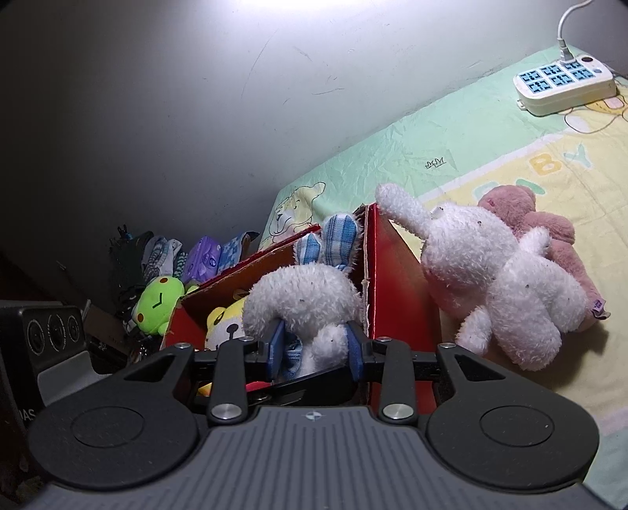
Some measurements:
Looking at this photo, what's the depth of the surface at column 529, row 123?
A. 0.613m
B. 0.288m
B
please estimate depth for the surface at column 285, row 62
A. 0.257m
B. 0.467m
B
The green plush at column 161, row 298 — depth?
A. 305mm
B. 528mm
B
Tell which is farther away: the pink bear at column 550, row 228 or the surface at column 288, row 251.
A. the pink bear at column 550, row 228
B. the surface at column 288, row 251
B
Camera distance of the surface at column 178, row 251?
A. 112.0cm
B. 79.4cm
B
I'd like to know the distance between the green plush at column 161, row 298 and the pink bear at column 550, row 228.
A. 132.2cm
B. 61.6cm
B
